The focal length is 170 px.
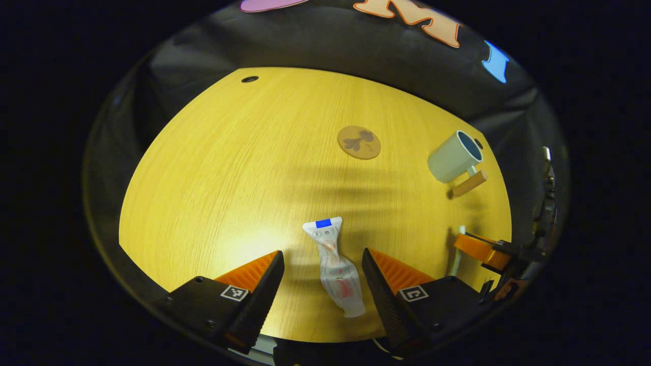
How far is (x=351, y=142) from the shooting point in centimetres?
28.9

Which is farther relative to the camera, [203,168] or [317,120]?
[317,120]

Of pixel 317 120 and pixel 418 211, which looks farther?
pixel 317 120

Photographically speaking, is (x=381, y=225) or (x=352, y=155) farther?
(x=352, y=155)

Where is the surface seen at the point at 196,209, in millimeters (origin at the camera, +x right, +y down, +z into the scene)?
(-189, 39, 181)

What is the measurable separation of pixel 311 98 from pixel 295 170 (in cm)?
22.7

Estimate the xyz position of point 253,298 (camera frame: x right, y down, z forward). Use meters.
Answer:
(-0.043, 0.076, 0.067)

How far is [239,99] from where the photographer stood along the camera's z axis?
0.295m

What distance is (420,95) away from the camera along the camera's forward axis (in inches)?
18.01

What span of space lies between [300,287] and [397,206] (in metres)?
0.202

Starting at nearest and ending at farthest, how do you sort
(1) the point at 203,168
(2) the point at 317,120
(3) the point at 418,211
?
(1) the point at 203,168 < (3) the point at 418,211 < (2) the point at 317,120

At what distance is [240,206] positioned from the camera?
0.659ft

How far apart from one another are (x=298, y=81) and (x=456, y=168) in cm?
46.4

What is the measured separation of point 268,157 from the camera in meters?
0.243

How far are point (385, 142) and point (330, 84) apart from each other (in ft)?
0.866

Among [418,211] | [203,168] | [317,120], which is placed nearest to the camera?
[203,168]

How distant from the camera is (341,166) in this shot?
262 millimetres

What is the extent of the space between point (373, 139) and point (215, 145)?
30.2 centimetres

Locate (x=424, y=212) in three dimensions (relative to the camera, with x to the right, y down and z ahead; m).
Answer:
(0.178, 0.054, 0.252)

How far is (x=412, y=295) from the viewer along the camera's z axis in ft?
0.204

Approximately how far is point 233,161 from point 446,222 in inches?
16.10

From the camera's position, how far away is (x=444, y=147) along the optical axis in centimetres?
24.5

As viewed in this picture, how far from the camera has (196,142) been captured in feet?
0.739
